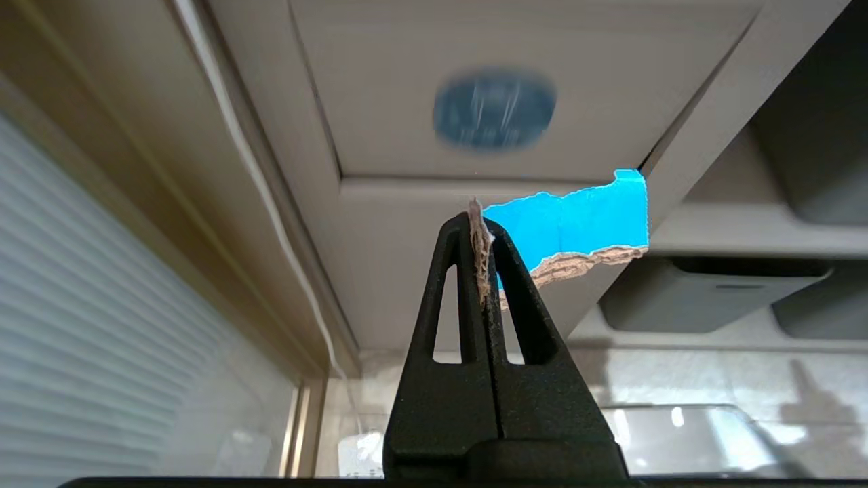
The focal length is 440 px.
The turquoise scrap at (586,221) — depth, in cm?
13.5
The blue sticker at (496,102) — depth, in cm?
35.7
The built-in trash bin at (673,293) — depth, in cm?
70.5
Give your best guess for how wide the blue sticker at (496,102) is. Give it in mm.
99
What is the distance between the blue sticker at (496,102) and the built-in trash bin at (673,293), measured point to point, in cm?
52.1
